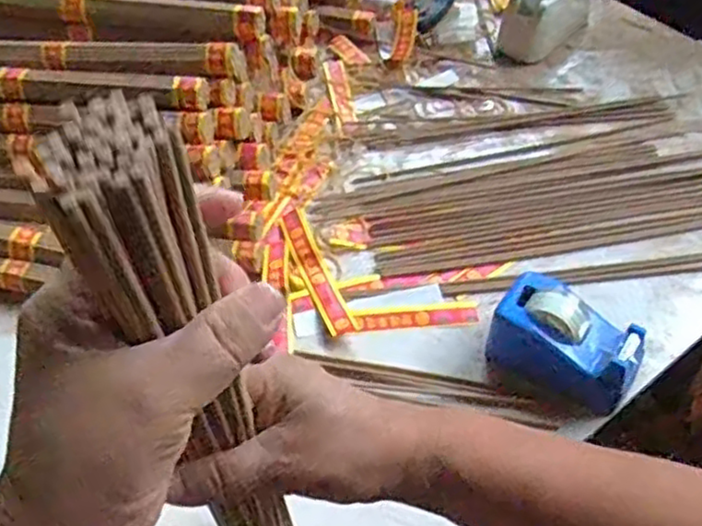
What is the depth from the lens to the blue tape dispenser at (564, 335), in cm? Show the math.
Opposite edges: (495, 307), (632, 384)
True span across the view ≈ 10.8 cm
Span in the image = √((632 − 495)² + (384 − 307)²) = 157 px
Focal length ≈ 710 px
Depth = focal length × true span ÷ span in the image = 710 × 10.8 ÷ 157 = 48.8 cm
